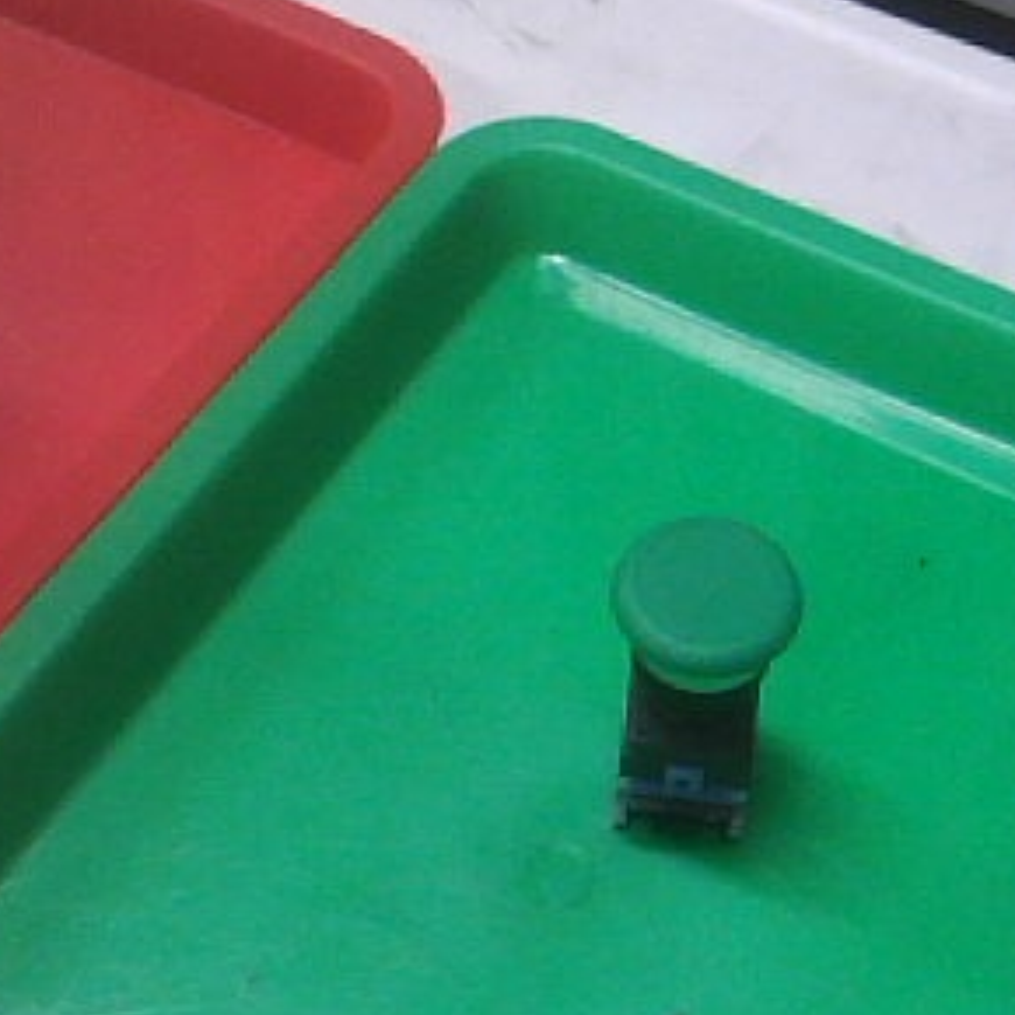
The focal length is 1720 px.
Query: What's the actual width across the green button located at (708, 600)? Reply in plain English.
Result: Around 37 millimeters, I'd say.
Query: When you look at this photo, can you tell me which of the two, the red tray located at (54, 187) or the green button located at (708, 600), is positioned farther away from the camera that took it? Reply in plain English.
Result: The farther one is the red tray.
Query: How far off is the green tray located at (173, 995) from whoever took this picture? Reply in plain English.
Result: Depth: 371 millimeters.
